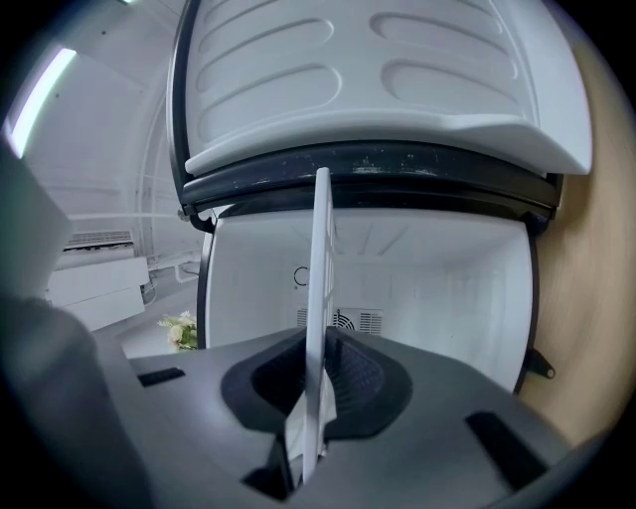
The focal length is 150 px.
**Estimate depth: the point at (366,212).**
The distance from the camera to the point at (366,212) is 13 cm.

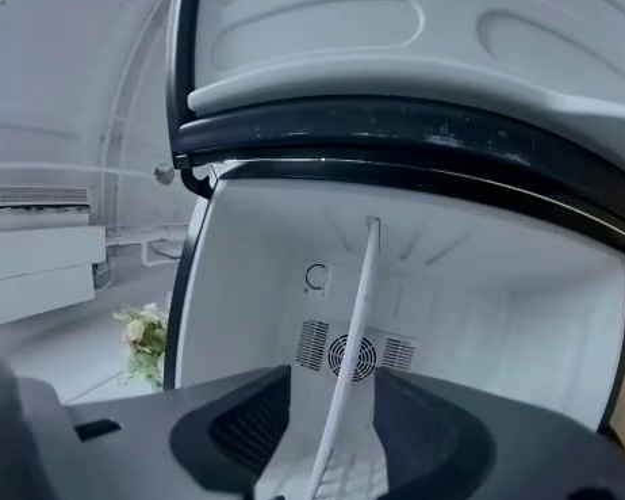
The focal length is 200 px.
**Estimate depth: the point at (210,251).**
The distance from the camera to the point at (210,251) is 20 cm.

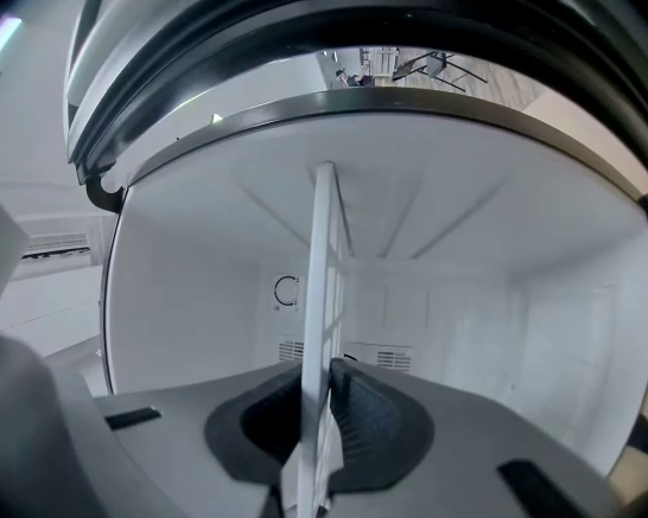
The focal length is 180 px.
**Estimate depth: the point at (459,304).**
The distance from the camera to the point at (459,304) is 22 cm.

